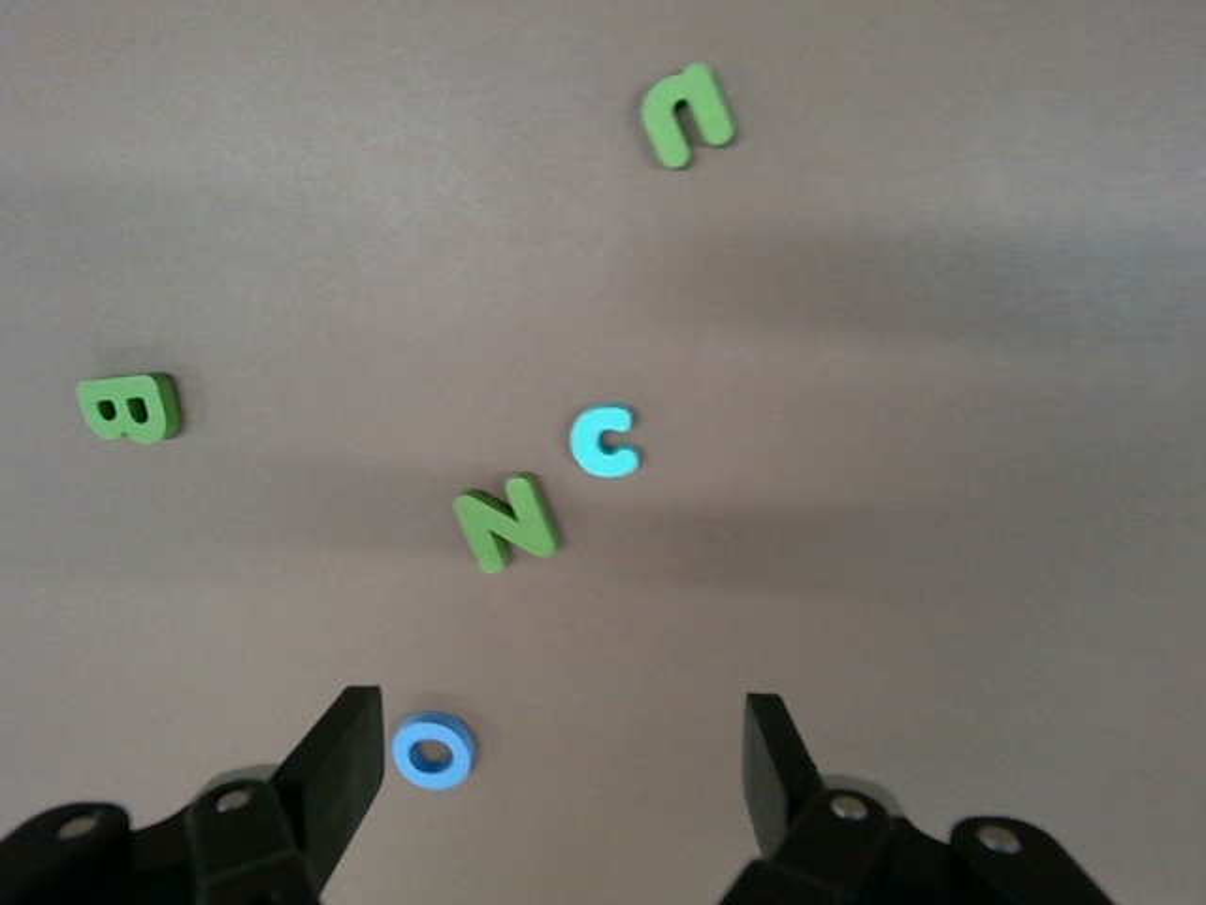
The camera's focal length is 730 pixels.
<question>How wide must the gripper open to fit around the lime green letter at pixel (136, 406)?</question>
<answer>Roughly 2.2 centimeters.</answer>
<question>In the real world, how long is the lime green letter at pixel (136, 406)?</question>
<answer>3.3 centimeters or so.</answer>
